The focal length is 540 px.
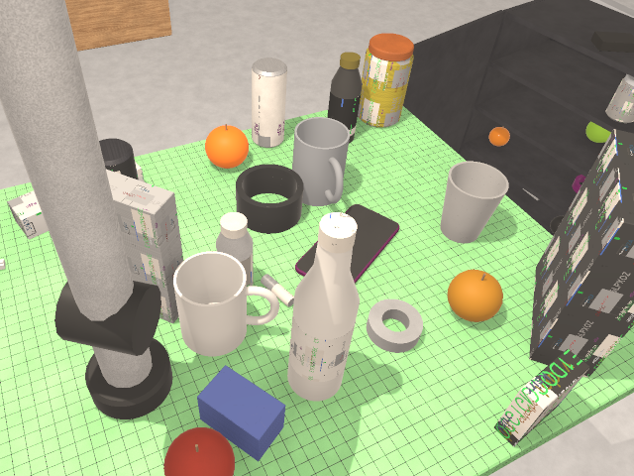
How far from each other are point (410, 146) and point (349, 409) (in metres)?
0.493

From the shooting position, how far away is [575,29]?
5.086 ft

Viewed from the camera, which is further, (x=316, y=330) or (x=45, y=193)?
(x=316, y=330)

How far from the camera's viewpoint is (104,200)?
1.237ft

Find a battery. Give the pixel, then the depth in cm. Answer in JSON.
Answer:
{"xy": [277, 290], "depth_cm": 66.0}

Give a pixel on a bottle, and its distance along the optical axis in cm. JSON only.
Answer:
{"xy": [346, 92], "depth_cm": 83.5}

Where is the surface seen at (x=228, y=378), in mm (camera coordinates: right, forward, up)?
(-88, 532, -138)

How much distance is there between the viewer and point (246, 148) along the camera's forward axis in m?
0.814

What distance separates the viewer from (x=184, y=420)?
1.795 feet

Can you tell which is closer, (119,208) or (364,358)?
(119,208)

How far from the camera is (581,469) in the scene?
1.481m

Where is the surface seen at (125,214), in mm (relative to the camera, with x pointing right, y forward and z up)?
(-188, 521, 23)

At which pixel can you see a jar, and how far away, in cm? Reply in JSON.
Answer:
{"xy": [385, 79], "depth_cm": 87.8}

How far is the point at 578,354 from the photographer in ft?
1.994

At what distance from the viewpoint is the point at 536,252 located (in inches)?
30.08

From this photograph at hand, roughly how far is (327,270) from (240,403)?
0.548ft

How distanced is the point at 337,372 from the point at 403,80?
532 mm

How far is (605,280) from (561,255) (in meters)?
0.110

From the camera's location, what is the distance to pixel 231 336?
0.589 meters

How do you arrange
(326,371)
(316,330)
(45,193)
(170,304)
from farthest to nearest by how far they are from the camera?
(170,304) > (326,371) > (316,330) > (45,193)
